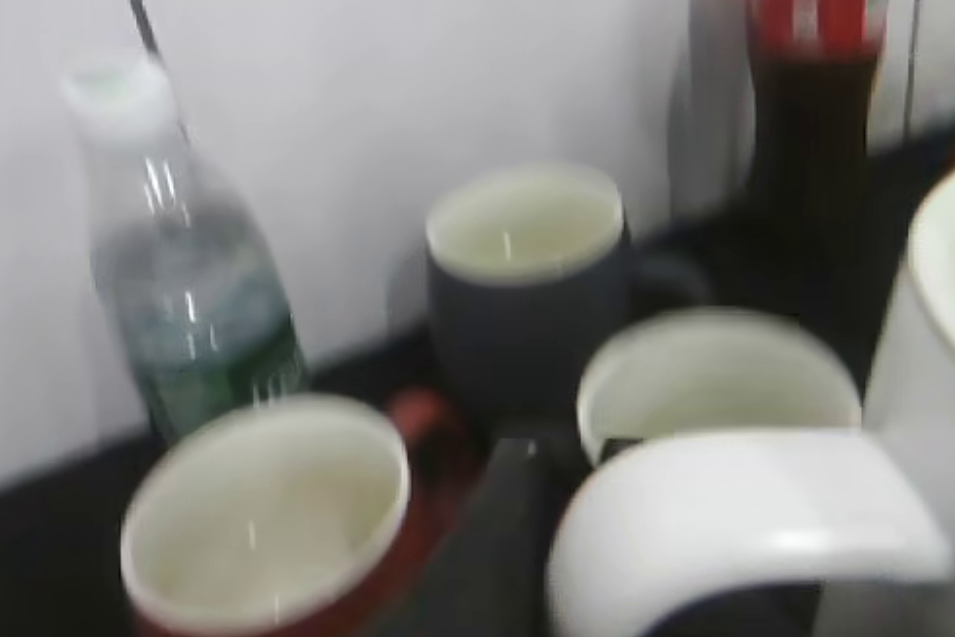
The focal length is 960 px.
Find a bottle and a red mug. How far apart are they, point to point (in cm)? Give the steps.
Bottle: pixel (188, 283), depth ≈ 30.7 cm
Red mug: pixel (287, 521), depth ≈ 29.7 cm
Gap across the image ≈ 8.1 cm
Depth gap = 30.7 - 29.7 = 1.0 cm
Distance = √(gap across the image² + depth gap²) = √(8.1² + 1.0²) = 8.2 cm
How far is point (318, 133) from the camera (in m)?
0.38
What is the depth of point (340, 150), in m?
0.39
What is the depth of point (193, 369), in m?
0.32
